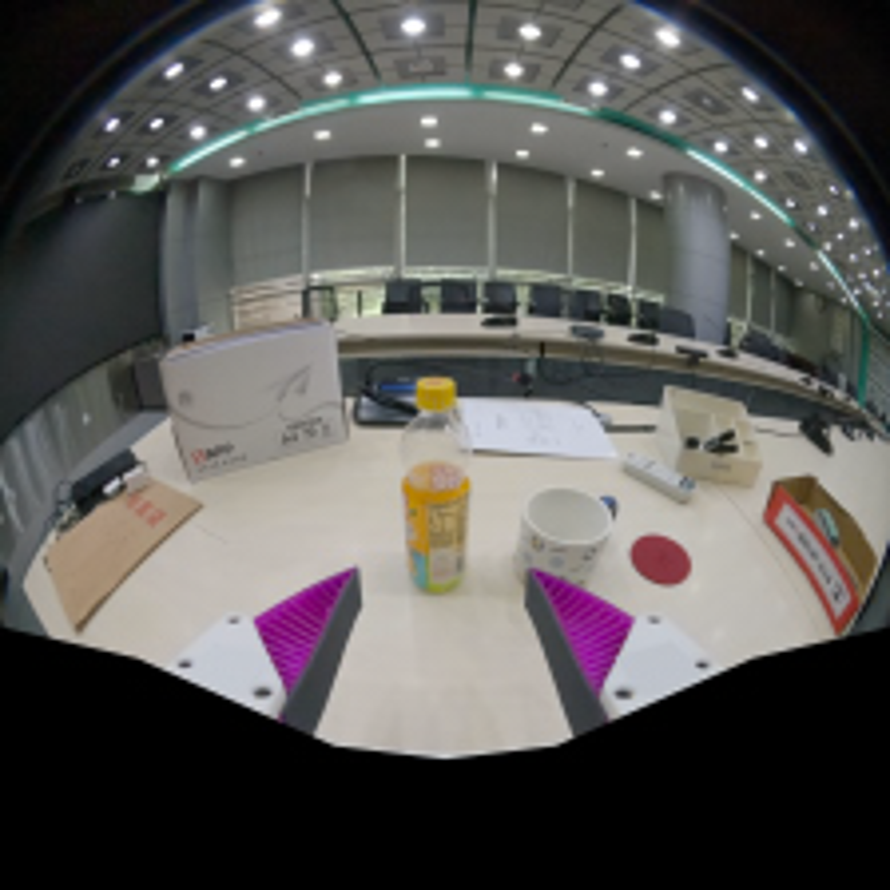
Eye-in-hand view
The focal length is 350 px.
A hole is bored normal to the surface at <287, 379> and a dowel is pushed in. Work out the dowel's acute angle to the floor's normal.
88 degrees
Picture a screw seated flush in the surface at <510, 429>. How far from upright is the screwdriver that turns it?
2 degrees
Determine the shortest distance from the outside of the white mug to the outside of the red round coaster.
5.6 cm
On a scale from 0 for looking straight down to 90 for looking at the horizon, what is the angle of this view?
63 degrees
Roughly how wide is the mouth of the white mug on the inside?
8.7 cm
